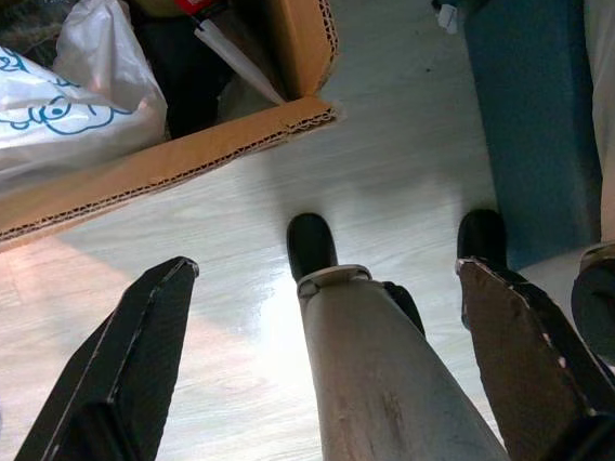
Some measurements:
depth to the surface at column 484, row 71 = 58.4 cm
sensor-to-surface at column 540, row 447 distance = 7.5 cm
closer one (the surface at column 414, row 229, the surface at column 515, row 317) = the surface at column 515, row 317
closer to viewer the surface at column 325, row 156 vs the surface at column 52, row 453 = the surface at column 52, row 453
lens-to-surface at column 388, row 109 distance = 59.5 cm
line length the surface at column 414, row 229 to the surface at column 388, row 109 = 16.7 cm
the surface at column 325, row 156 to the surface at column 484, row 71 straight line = 23.7 cm
